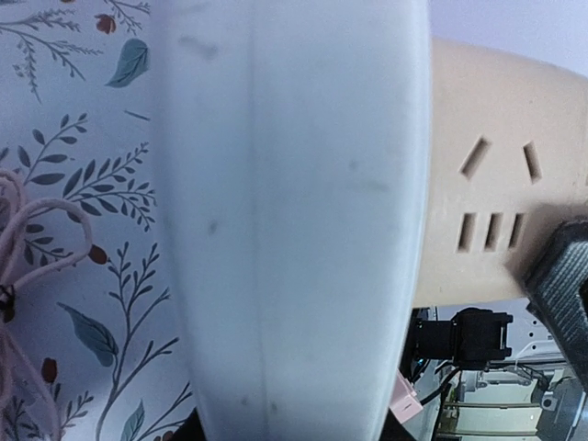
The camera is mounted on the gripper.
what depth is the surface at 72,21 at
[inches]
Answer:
approximately 3.7 in
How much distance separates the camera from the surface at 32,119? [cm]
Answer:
approximately 8.5 cm
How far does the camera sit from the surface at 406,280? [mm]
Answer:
approximately 45 mm
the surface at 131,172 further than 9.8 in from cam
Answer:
no
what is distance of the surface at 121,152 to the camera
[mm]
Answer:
approximately 118 mm
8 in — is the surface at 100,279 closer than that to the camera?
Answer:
yes
